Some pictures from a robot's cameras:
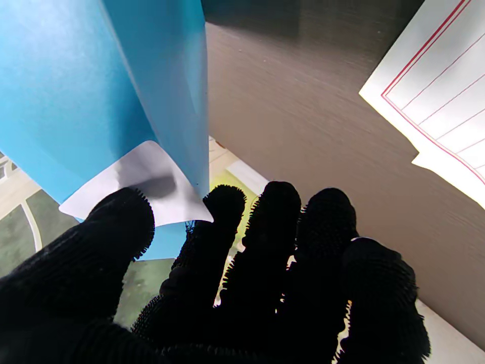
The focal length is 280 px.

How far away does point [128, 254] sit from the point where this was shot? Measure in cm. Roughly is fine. 8 cm.
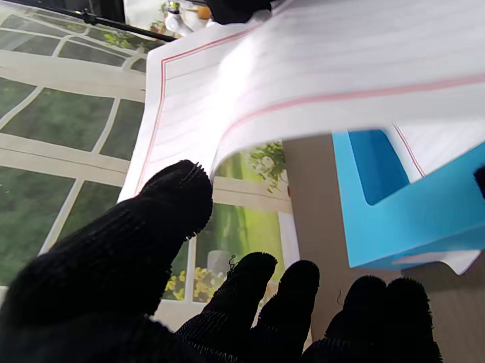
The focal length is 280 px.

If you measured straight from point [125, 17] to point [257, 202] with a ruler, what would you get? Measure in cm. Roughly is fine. 228 cm.
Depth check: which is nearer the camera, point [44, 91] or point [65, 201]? Point [65, 201].
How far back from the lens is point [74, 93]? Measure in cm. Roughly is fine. 62 cm.
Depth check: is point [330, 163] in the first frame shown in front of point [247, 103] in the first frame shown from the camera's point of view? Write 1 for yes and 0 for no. 1
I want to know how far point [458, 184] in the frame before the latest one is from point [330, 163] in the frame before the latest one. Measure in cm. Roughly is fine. 12 cm.
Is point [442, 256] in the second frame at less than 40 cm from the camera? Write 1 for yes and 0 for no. 1
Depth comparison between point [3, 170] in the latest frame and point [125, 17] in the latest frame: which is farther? Point [125, 17] in the latest frame.
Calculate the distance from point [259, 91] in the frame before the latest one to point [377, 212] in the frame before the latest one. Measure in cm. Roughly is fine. 19 cm.
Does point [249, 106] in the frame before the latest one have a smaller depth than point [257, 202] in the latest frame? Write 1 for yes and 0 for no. 1
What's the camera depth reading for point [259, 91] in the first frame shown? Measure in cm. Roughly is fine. 34 cm.
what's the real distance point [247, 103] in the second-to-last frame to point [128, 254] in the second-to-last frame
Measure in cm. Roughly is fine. 34 cm.
